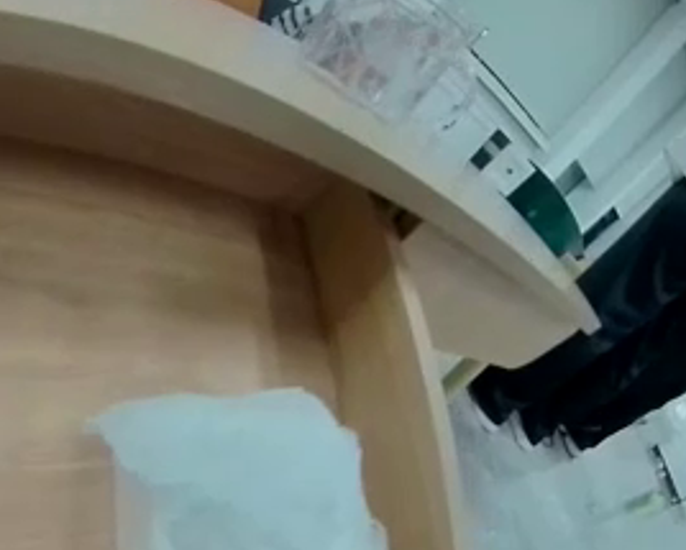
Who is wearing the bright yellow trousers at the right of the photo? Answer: The trousers at the right are dark, not bright yellow, and the wearer's face isn't in view.
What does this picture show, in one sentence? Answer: It is a tilted view of a pale wooden desk or counter with a whitish bag-like item in a compartment below, clear crinkled plastic on top, and the legs of someone in dark trousers on the right.
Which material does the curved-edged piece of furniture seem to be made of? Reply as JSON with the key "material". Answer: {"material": "wood"}
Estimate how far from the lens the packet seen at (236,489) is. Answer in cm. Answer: 10.2
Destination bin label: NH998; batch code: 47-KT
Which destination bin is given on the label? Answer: The destination bin is NH998.
